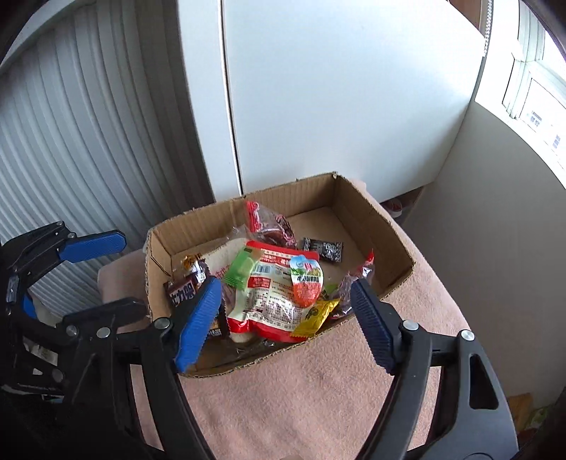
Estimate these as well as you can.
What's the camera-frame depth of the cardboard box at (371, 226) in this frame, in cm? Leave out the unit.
28.4

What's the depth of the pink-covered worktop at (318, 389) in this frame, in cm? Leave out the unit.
18.3

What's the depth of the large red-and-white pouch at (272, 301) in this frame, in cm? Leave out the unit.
20.1

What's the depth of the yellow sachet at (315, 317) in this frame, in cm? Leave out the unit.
19.2

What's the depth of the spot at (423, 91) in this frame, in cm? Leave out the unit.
32.6

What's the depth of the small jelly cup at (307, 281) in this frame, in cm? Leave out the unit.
21.4

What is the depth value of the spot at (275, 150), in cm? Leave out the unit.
30.5

